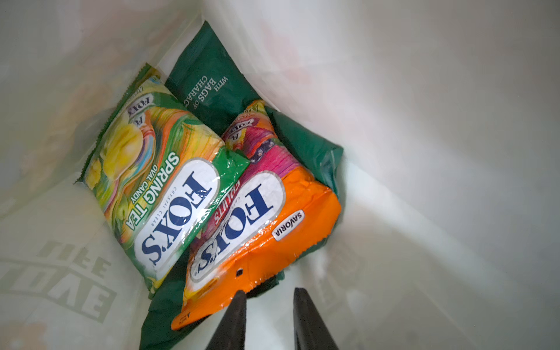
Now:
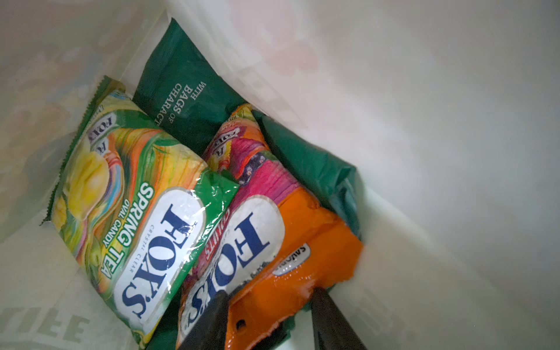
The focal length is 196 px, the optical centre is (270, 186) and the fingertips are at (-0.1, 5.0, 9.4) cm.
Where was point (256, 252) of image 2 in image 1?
[262, 213]
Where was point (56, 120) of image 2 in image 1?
[103, 96]
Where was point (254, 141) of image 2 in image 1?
[265, 130]
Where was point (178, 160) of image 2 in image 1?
[202, 137]
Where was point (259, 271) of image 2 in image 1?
[262, 229]
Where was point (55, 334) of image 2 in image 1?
[85, 267]
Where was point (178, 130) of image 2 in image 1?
[200, 115]
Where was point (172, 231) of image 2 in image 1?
[191, 193]
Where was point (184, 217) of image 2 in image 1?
[202, 183]
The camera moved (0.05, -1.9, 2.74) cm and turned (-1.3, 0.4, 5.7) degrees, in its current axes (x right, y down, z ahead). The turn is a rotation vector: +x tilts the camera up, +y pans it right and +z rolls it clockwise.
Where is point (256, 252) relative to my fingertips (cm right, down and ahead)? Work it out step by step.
Same point in image 1: (262, 213)
Lens distortion: small
Corrected for the turn = (262, 213) rotated by (1.3, -0.4, -5.7) degrees = (263, 209)
Parallax in y = 209 − 252 = -43 px
Pixels from centre = 209 − 186 = 23 px
Depth = (focal length × move down − pixels from centre × move ahead) ÷ parallax = (196 × (-1.9) − 23 × 2.74) ÷ (-43) = (-372.4 − 63.02) ÷ (-43) = -435.42 ÷ (-43) = 10.1 cm
Right of the camera ≈ -0.7 cm
Down from the camera ≈ 3.1 cm
Offset = (right, down, depth) − fingertips = (-0.7, 3.1, 10.1) − (-0.1, 5.0, 9.4) = (-0.6, -1.9, 0.7) cm
Between the fingers? maybe
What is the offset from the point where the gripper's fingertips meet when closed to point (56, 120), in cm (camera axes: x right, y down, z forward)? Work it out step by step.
Same point in image 1: (103, 96)
Lens distortion: small
Corrected for the turn = (103, 96) rotated by (1.3, -0.4, -5.7) degrees = (90, 107)
Parallax in x = 90 − 56 = 34 px
Pixels from centre = 90 − 270 = -180 px
Depth = (focal length × move right − pixels from centre × move ahead) ÷ parallax = (196 × 0.05 − (-180) × 2.74) ÷ 34 = (9.8 − (-493.2)) ÷ 34 = 503 ÷ 34 = 14.8 cm
Right of the camera ≈ -16.1 cm
Down from the camera ≈ -4.8 cm
Offset = (right, down, depth) − fingertips = (-16.1, -4.8, 14.8) − (-0.1, 5.0, 9.4) = (-16.0, -9.8, 5.4) cm
Between the fingers? no
